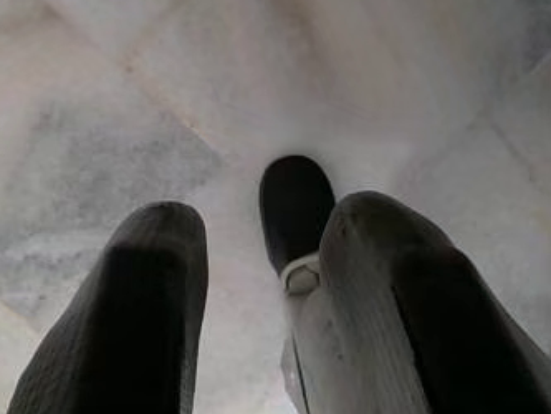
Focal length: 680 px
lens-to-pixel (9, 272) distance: 65.4 cm
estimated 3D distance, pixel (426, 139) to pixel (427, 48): 8.7 cm
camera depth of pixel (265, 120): 65.1 cm
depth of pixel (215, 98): 64.6 cm
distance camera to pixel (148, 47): 63.9 cm
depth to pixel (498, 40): 65.3 cm
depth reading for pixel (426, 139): 65.8 cm
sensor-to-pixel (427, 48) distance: 65.1 cm
